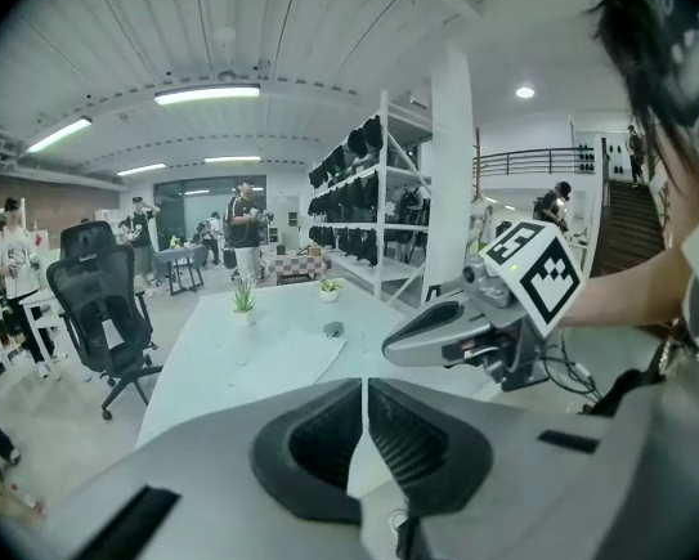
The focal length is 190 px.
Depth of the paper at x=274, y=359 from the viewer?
38 centimeters
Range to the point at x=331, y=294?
66 centimeters
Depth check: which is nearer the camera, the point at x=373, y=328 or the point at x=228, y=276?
the point at x=373, y=328
